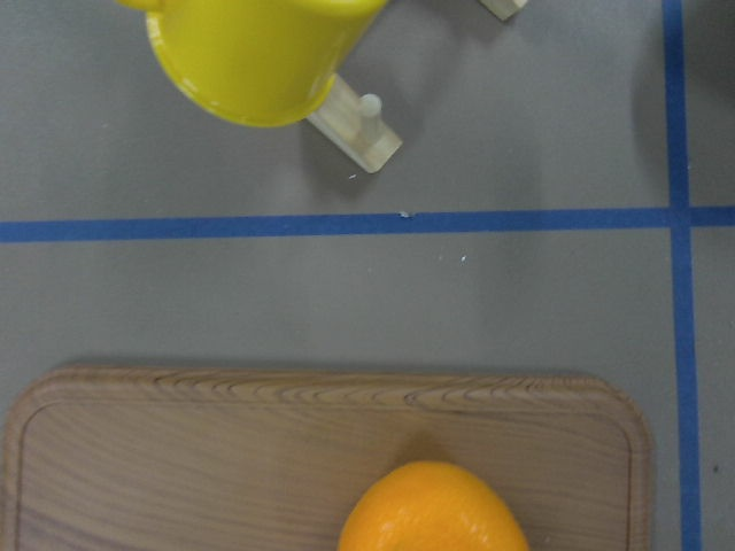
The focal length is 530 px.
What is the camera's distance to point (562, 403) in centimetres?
24.8

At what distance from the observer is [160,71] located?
261 mm

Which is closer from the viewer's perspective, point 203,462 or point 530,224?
point 203,462

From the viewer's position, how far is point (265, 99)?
195 millimetres

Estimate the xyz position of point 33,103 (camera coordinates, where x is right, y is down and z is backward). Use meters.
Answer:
(-0.164, -0.086, -0.261)

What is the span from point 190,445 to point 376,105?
0.169 meters

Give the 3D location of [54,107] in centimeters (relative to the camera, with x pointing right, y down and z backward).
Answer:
(-15.4, -8.4, -26.1)

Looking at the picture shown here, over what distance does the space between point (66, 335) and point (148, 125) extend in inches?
4.34

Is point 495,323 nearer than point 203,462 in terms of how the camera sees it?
No

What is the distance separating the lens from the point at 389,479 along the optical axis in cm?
23.1

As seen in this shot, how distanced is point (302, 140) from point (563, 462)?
7.70 inches

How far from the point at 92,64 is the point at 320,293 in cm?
15.9

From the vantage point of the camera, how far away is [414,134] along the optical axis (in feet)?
0.865

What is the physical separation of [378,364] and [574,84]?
0.170 meters

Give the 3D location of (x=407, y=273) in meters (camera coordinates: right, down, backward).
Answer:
(0.020, -0.002, -0.262)

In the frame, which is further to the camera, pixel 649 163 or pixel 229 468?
pixel 649 163

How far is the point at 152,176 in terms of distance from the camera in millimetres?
261

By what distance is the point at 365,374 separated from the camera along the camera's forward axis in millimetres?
255

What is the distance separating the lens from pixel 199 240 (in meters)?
0.261

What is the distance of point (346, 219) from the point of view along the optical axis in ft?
0.860

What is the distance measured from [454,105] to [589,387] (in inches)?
5.98
